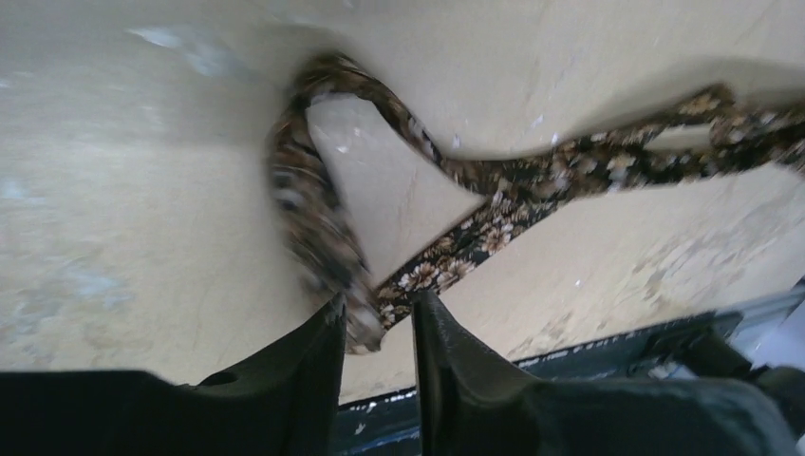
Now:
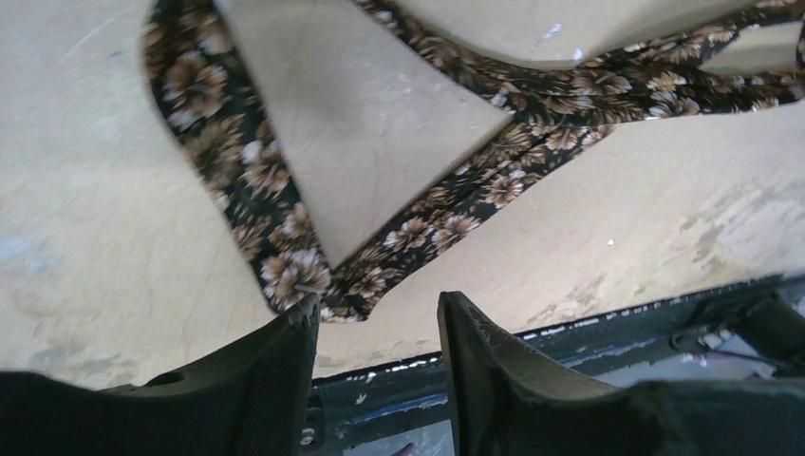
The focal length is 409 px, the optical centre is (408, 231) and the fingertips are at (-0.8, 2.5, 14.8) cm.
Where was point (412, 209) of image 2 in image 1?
[424, 255]
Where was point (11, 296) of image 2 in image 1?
[84, 328]
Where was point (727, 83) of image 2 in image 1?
[662, 162]
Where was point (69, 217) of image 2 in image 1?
[152, 258]
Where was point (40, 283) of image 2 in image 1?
[111, 317]
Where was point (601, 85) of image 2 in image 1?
[573, 168]
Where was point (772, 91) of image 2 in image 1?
[694, 168]
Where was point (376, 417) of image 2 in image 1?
[372, 447]
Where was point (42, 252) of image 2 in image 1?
[121, 289]
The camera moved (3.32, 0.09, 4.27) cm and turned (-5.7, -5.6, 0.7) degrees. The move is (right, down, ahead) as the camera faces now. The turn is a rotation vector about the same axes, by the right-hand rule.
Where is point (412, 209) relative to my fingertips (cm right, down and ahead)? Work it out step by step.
In image 1: (424, 255)
Lens distortion: small
Corrected for the turn = (424, 255) rotated by (5.7, 5.6, -0.7) degrees = (464, 214)
Shift in x = 464 - 412 = 52 px
Pixels from centre = 464 - 408 = 56 px
Depth = (focal length × move right - pixels from centre × move ahead) / shift = (409 × 3.32 - 56 × 4.27) / 52 = (1357.88 - 239.12) / 52 = 1118.76 / 52 = 21.5 cm
Right of the camera = (x - centre x) × depth / focal length = (412 - 408) × 21.5 / 409 = 0.2 cm
Down from the camera = (y - centre y) × depth / focal length = (209 - 231) × 21.5 / 409 = -1.2 cm
From the fingertips = (right, down, depth) - fingertips = (0.2, -1.2, 21.5) - (-0.8, 2.5, 14.8) = (1.0, -3.7, 6.7) cm
Between the fingers? no
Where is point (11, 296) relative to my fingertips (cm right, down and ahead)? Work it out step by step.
In image 1: (84, 328)
Lens distortion: small
Corrected for the turn = (84, 328) rotated by (5.7, 5.6, -0.7) degrees = (150, 284)
Shift in x = 150 - 11 = 139 px
Pixels from centre = 150 - 408 = -258 px
Depth = (focal length × move right - pixels from centre × move ahead) / shift = (409 × 3.32 - (-258) × 4.27) / 139 = (1357.88 - (-1101.66)) / 139 = 2459.54 / 139 = 17.7 cm
Right of the camera ≈ -17.4 cm
Down from the camera ≈ 2.8 cm
From the fingertips = (right, down, depth) - fingertips = (-17.4, 2.8, 17.7) - (-0.8, 2.5, 14.8) = (-16.6, 0.3, 2.9) cm
Between the fingers? no
